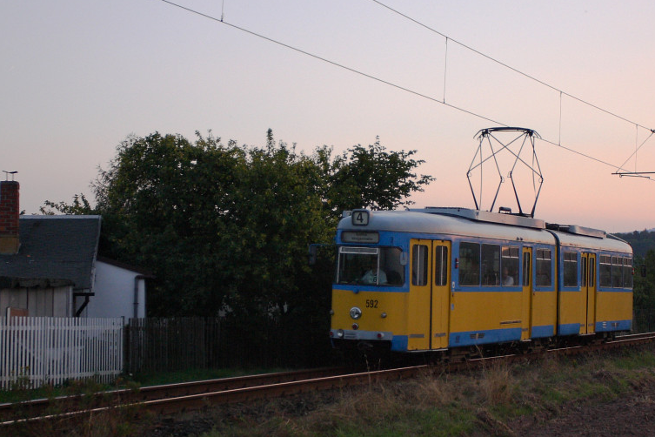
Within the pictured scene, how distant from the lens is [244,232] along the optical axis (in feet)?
70.4

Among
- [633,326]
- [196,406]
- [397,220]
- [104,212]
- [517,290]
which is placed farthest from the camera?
[633,326]

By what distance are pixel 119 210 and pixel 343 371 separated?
14.1 m

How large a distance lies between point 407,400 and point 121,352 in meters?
9.05

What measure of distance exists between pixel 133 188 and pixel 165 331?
5610 millimetres

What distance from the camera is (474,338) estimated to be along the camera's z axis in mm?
17503

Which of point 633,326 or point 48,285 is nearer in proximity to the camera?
point 48,285

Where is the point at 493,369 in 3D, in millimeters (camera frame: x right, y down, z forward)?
(3271, 2972, 16192)

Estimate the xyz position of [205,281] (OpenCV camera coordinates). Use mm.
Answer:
(-3225, 1675, 22171)

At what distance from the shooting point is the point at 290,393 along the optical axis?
13.8m

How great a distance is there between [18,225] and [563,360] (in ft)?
48.9

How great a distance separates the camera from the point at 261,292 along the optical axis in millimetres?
22307

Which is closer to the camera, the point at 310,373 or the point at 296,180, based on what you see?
the point at 310,373

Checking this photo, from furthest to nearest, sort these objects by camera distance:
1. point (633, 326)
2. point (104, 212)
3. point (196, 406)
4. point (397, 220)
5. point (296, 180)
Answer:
point (633, 326) > point (104, 212) > point (296, 180) > point (397, 220) > point (196, 406)

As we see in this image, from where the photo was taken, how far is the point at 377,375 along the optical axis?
51.3 ft

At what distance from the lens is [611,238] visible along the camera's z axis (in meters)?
25.9

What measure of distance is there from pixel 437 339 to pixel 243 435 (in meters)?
7.23

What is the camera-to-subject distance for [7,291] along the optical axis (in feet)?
64.4

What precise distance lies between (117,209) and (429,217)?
1614 cm

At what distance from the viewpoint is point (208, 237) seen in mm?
23003

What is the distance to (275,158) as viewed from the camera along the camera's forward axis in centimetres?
2311

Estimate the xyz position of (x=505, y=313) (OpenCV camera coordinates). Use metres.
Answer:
(4.02, 2.15, 18.55)

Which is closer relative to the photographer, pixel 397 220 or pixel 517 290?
pixel 397 220
